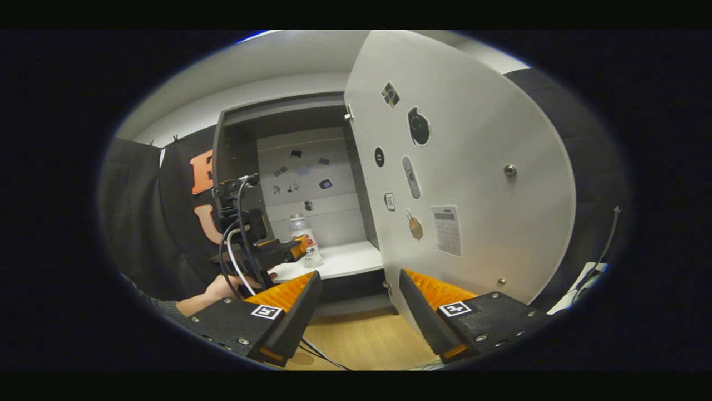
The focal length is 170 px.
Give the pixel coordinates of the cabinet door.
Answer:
(473, 184)

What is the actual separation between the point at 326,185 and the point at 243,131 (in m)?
0.454

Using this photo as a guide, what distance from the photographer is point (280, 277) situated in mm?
440

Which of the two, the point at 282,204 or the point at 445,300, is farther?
the point at 282,204

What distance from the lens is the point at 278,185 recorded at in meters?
0.672

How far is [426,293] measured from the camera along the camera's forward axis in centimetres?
9.8

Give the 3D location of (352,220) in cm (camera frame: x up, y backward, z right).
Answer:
(-3.6, -77.7, -1.6)

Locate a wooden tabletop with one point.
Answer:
(361, 339)

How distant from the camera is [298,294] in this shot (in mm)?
101

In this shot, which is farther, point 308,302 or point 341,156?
point 341,156

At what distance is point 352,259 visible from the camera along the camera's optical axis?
0.539 m

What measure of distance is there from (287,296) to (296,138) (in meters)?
0.749

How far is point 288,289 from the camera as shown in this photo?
10.8 centimetres

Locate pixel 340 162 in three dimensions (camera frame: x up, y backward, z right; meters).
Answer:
(0.263, -0.726, -0.073)

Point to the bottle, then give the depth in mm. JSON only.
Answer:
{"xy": [313, 257], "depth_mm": 522}

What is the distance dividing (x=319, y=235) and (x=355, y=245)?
0.172 meters

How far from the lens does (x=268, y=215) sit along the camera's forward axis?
67.7cm

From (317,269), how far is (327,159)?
521 mm

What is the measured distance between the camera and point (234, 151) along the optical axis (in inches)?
14.93
